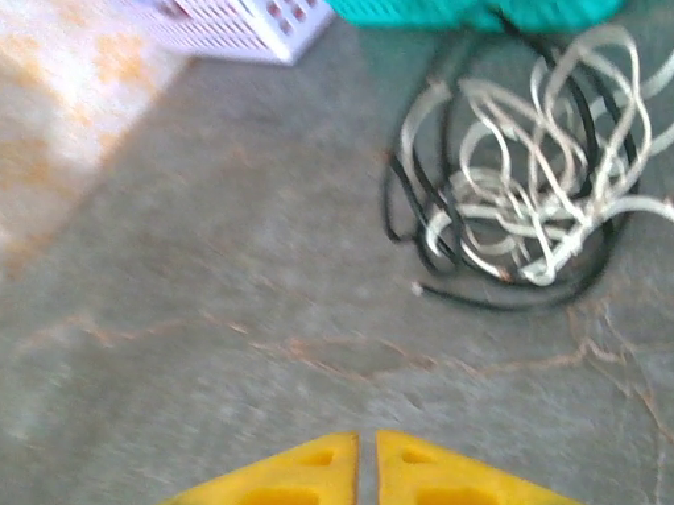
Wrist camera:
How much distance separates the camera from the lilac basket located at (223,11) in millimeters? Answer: About 373 mm.
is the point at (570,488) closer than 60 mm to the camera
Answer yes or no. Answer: No.
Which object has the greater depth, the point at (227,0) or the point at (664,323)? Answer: The point at (227,0).
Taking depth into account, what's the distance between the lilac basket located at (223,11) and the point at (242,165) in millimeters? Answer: About 117 mm.
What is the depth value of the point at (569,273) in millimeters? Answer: About 180 mm.
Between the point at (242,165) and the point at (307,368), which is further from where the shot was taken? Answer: The point at (242,165).
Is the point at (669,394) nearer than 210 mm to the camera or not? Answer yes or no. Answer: Yes.
